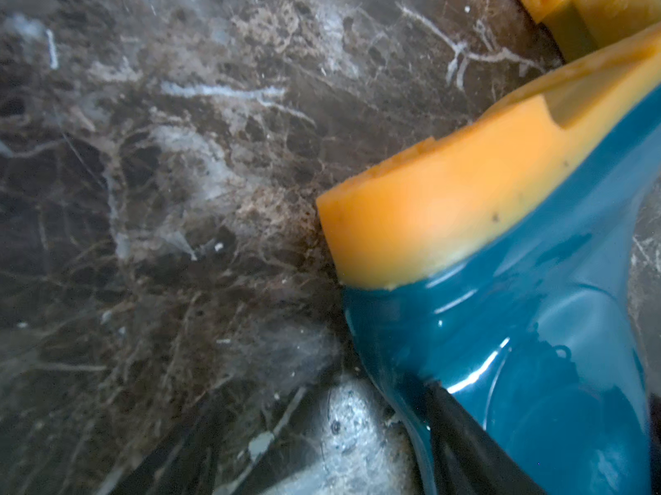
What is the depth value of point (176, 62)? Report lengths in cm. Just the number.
10.4
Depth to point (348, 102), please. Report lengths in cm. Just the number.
13.3
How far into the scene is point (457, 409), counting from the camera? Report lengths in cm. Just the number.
8.2
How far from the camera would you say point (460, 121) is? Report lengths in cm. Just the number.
16.2
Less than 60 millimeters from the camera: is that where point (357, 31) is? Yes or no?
no
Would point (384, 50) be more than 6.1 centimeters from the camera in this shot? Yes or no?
yes
